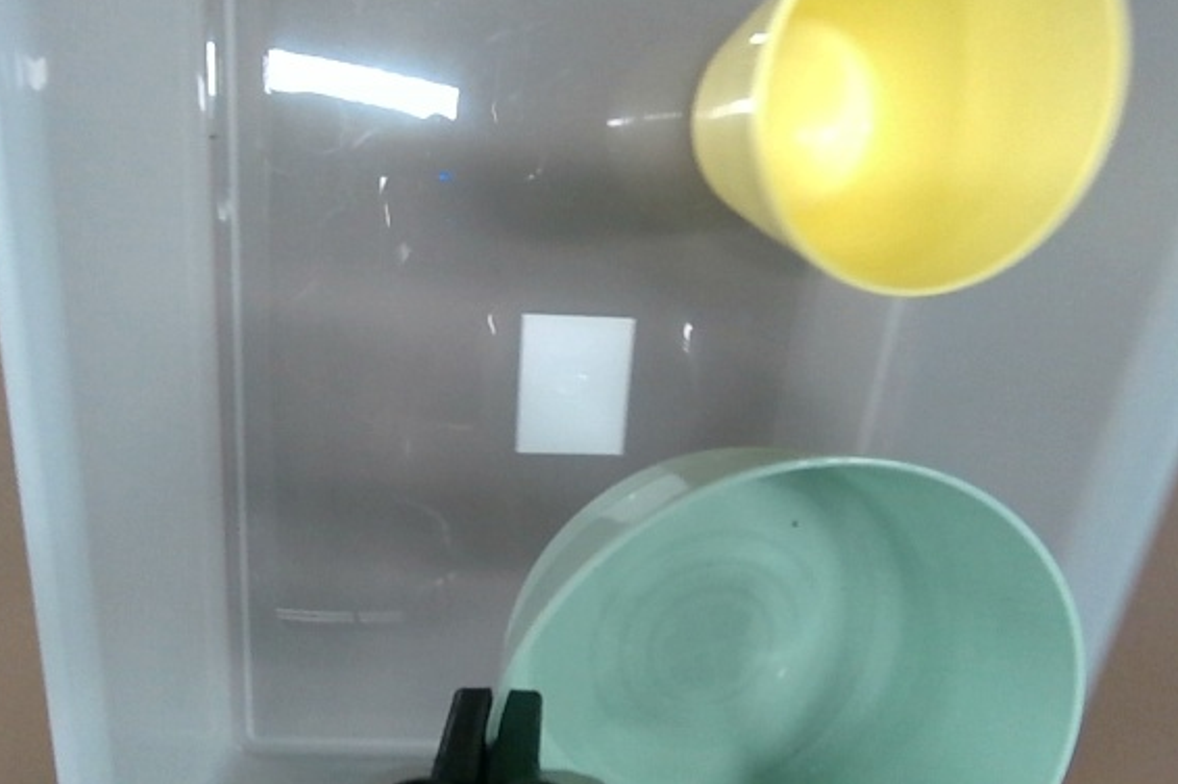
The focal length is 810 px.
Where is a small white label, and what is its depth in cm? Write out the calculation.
Position in the image: (574, 384)
Opposite edges: (571, 455), (578, 316)
Span in the image = sqrt((578 - 571)^2 + (455 - 316)^2) = 139 px
True span: about 4.6 cm
Distance from the camera = focal length * true span / span in the image = 810 * 4.6 / 139 = 26.8 cm
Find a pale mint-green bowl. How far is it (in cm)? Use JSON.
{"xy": [814, 684], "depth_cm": 20.2}
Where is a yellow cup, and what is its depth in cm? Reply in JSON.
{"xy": [916, 109], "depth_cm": 22.1}
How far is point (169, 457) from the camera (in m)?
0.25
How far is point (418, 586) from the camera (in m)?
0.28
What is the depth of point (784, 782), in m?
0.20
